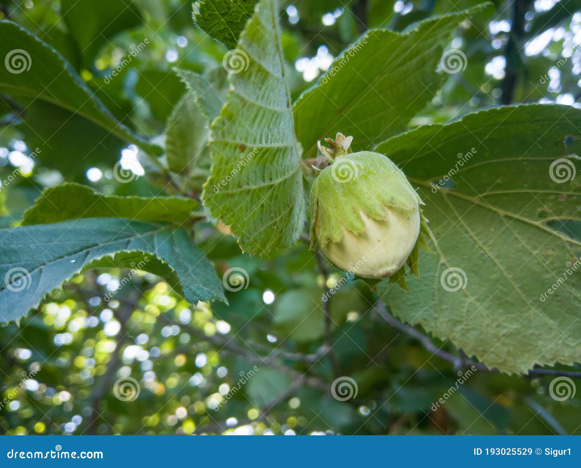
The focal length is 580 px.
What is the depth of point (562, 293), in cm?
12.9
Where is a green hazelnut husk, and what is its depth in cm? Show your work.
Position in the image: (367, 214)
Endpoints: (326, 140), (406, 287)
Apparent size = √((406 - 326)² + (287 - 140)²) = 167 px
Physical size ≈ 2.9 cm
Distance from the camera = focal length · physical size / apparent size = 580 · 2.9 / 167 = 10.1 cm
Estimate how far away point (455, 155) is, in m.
0.123
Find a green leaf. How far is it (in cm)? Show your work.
Position in the image: (376, 85)
Endpoints: (301, 141), (480, 8)
Apparent size = √((480 - 301)² + (141 - 8)²) = 223 px
Physical size ≈ 4.8 cm
Distance from the camera = focal length · physical size / apparent size = 580 · 4.8 / 223 = 12.5 cm
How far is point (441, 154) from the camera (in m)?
0.123
